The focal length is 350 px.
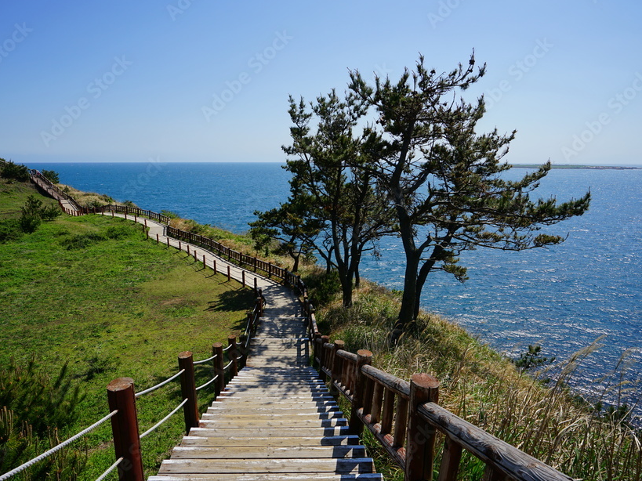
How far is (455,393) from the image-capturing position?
18.6 ft

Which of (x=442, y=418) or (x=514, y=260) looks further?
(x=514, y=260)

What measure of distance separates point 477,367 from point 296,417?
6209mm

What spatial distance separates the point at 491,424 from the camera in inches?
168

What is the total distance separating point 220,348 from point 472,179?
10430 mm

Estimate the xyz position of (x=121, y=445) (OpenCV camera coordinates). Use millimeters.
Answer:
(-1700, 1737, 2844)

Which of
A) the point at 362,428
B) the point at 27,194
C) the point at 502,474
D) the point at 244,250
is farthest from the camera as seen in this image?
the point at 27,194

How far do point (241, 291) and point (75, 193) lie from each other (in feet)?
153

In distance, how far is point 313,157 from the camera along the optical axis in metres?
16.0

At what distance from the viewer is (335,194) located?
56.1ft

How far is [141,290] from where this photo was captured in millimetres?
17703

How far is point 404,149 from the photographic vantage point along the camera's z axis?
14.4 m

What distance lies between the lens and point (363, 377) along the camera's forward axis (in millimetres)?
4675

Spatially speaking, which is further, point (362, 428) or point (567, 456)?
point (362, 428)

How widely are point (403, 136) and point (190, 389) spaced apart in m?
12.5

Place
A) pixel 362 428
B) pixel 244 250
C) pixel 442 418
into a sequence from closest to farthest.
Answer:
1. pixel 442 418
2. pixel 362 428
3. pixel 244 250

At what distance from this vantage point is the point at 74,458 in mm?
5372

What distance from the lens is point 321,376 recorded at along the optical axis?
9326mm

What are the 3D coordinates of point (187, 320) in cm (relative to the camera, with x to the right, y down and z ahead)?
(-575, 341, 1452)

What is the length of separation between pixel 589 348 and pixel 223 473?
454cm

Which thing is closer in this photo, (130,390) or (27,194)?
(130,390)

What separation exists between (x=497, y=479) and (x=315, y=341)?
28.9 ft

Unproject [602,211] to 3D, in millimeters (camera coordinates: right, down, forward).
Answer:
(62157, -6489, 82606)
